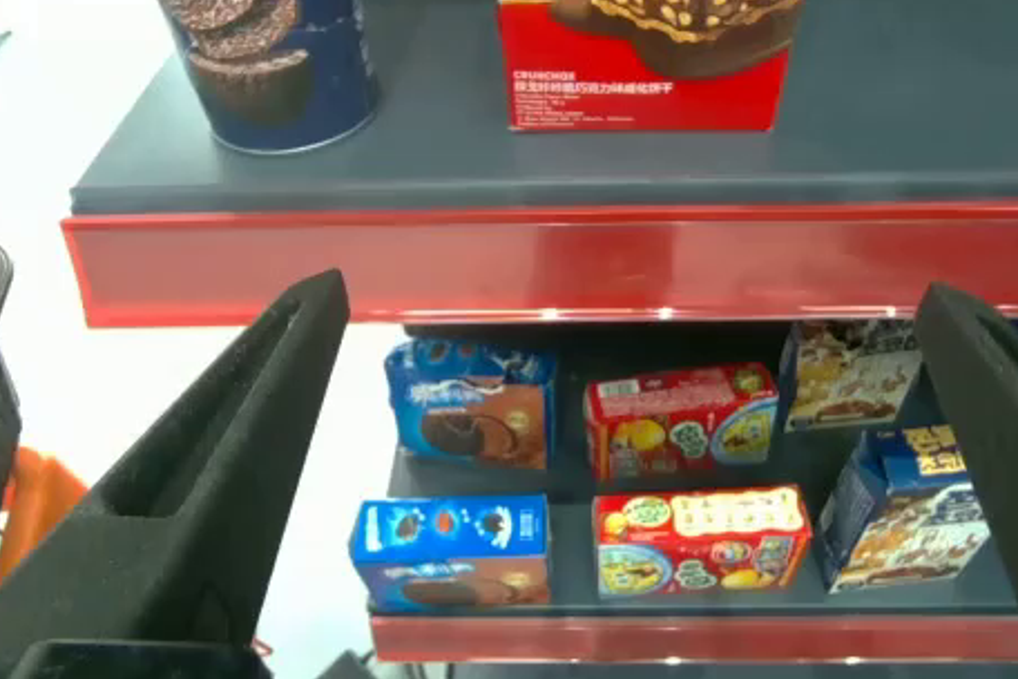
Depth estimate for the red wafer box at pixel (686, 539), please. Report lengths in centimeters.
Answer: 51.7
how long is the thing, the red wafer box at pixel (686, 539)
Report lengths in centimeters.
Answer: 15.3
